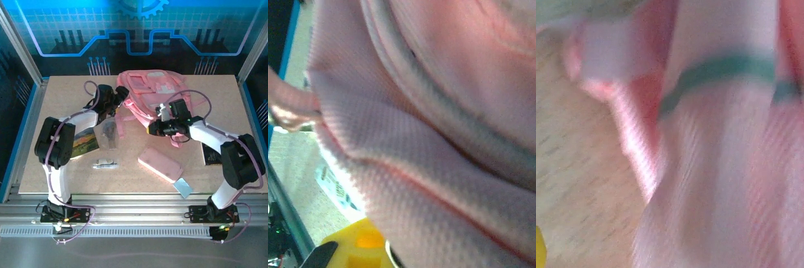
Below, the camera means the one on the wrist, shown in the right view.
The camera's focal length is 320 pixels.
To be level with the pink strap at x=727, y=178, the gripper must still advance 0.8 in.
The side-to-side move that centers the gripper on the pink strap at x=727, y=178 is 0.4 in to the right.
